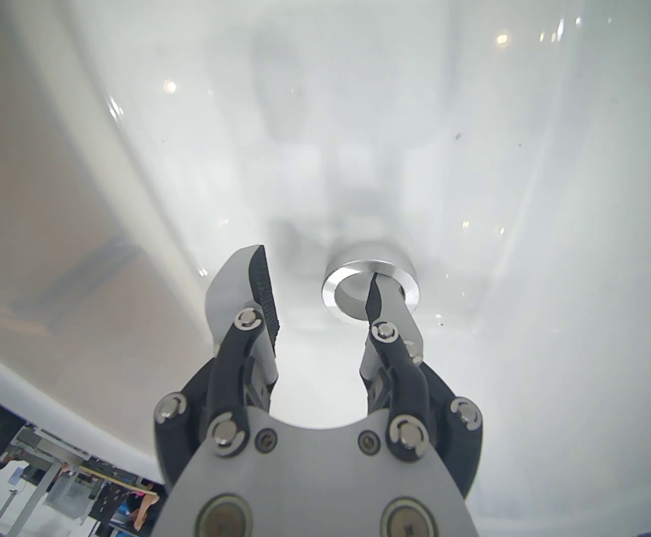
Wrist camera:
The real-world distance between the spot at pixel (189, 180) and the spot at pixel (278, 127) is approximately 53 mm.
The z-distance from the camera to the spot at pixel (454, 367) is 178 mm.
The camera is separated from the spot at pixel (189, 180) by 118 mm.
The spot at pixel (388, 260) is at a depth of 120 mm.
